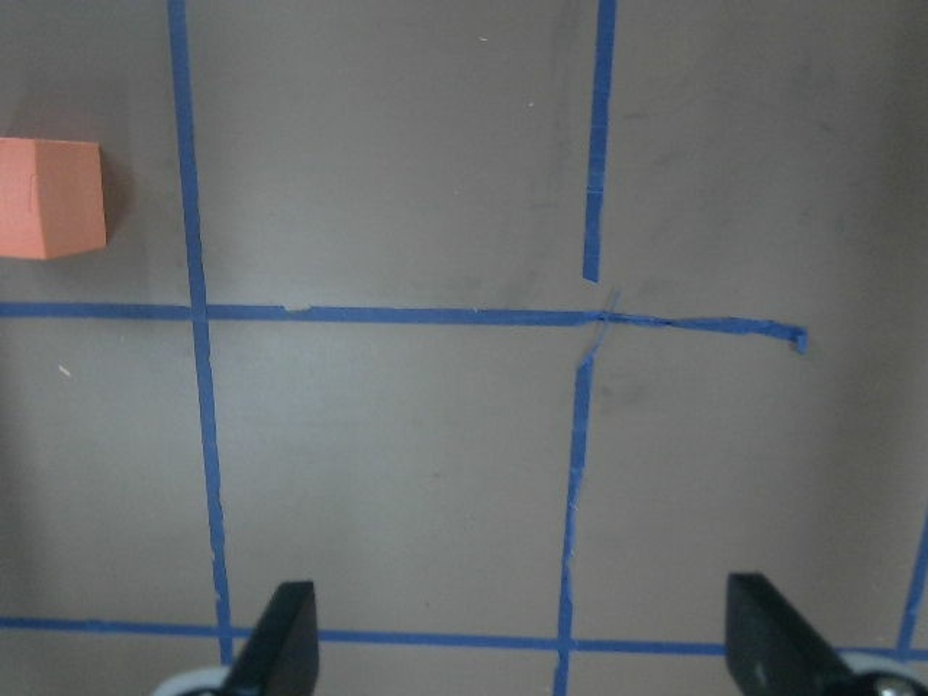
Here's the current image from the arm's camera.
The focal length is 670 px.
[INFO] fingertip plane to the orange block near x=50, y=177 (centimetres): 21.5
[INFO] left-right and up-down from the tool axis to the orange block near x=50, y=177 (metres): left: 0.240 / up: 0.130
